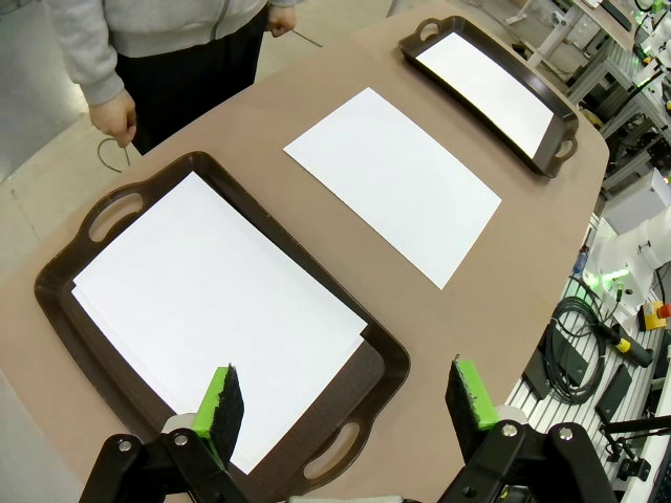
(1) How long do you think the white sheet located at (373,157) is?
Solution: Roughly 29.4 centimetres at its longest.
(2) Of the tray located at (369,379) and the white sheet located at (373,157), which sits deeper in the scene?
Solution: The white sheet is the more distant one.
